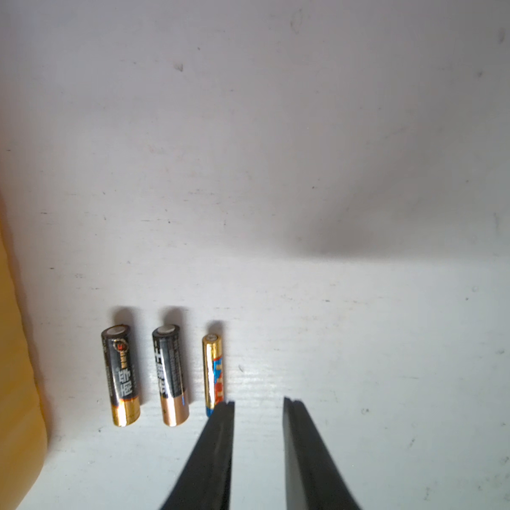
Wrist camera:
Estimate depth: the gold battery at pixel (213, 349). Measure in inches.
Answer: 5.7
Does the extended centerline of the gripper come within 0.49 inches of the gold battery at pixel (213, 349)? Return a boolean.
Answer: false
